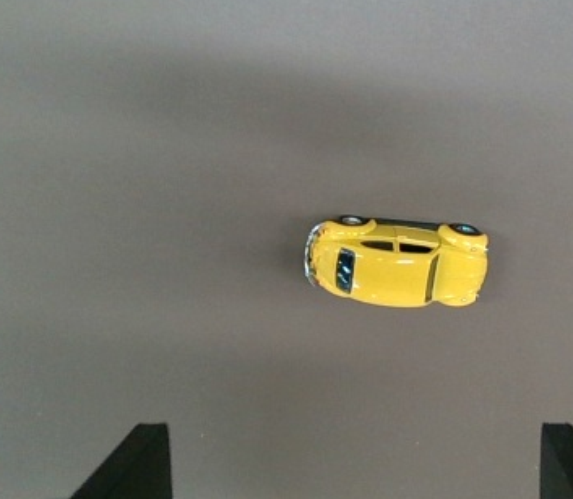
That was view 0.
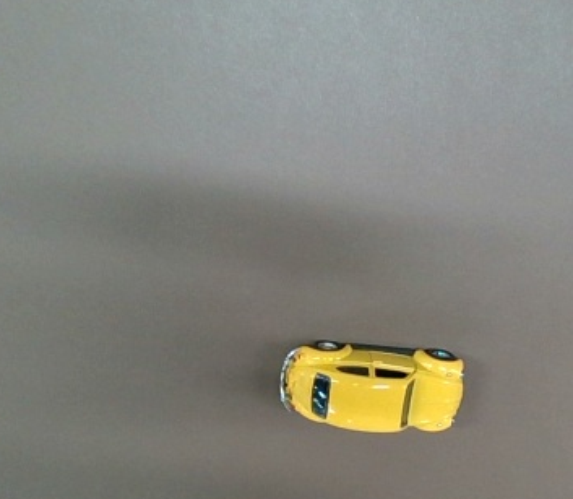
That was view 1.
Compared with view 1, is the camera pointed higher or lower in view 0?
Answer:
lower
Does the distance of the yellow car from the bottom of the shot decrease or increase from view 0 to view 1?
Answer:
decrease
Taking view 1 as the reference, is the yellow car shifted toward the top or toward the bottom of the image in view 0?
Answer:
toward the top
